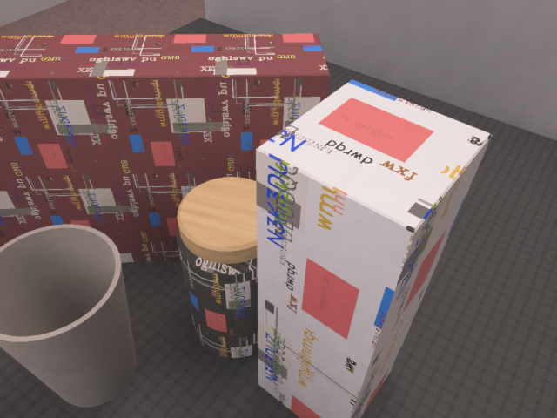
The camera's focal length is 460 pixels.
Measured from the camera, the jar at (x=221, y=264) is 27.1 cm away.
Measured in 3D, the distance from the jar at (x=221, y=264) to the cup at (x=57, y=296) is 13.0 cm.
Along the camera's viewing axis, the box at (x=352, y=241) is 17.8 cm out.
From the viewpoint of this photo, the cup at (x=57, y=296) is 31.8 cm away.
